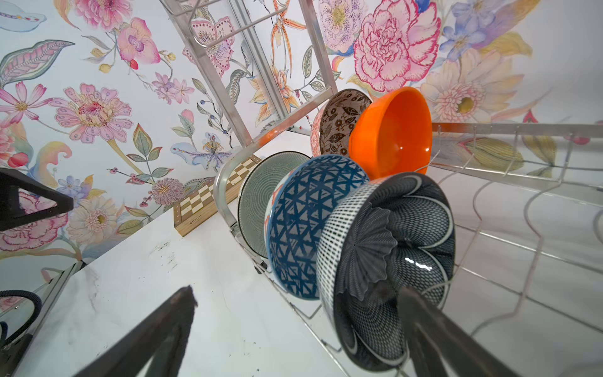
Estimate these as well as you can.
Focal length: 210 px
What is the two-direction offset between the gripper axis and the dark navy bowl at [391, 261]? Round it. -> 8 cm to the right, 5 cm down
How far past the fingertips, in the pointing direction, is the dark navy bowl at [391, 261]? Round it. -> 7 cm
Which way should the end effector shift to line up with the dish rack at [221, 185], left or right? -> left
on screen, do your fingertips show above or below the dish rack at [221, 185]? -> below
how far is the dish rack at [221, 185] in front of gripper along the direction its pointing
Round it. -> 15 cm
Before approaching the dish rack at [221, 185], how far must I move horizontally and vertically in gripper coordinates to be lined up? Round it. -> 9 cm to the left, 3 cm down
